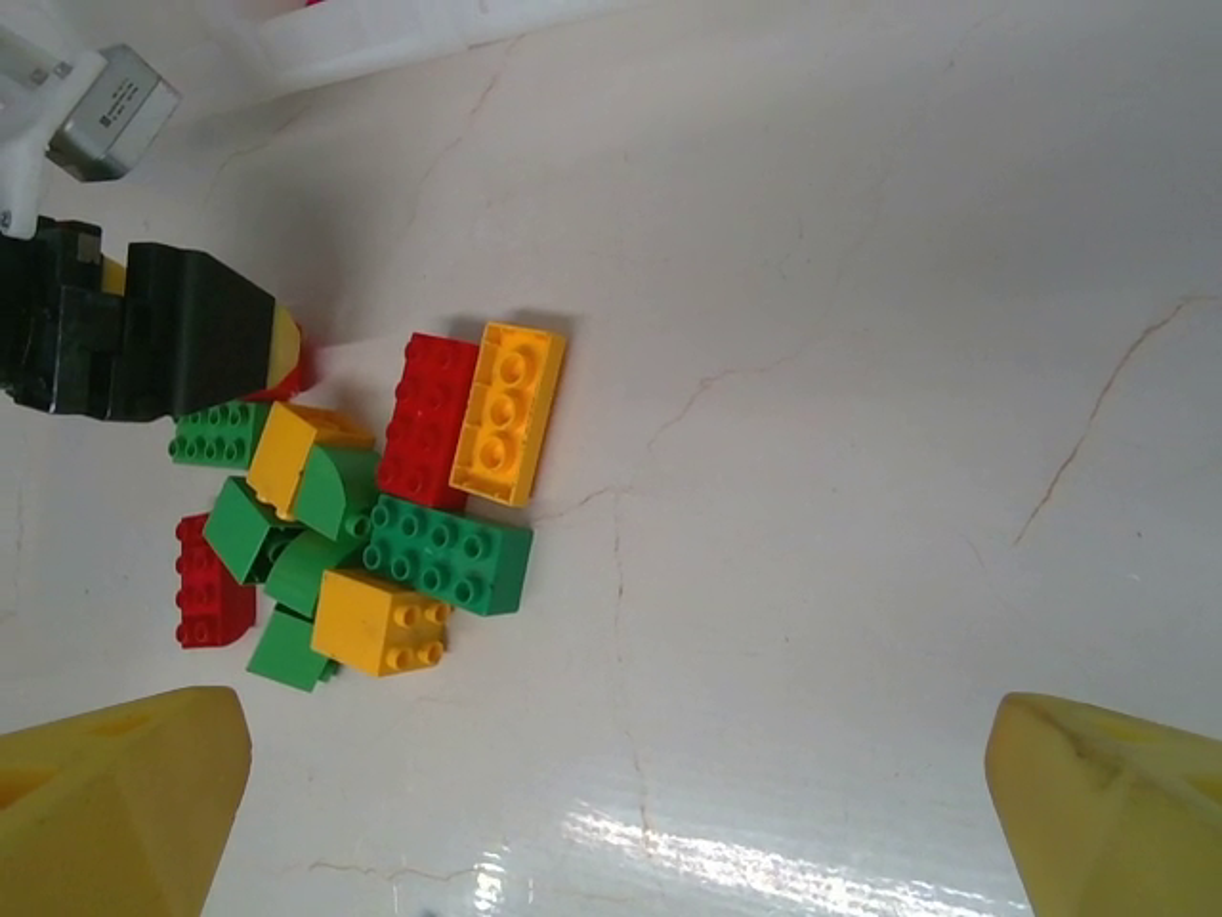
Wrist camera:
A lid slides in horizontally and hides the yellow-orange lego at (520, 358) only after hiding the yellow brick at (298, 428). From which side of the image does it enter: right or left? Return JSON. -> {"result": "left"}
Would shoving the yellow brick at (298, 428) leftward bring it closer to the middle of the picture? Return JSON. -> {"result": "no"}
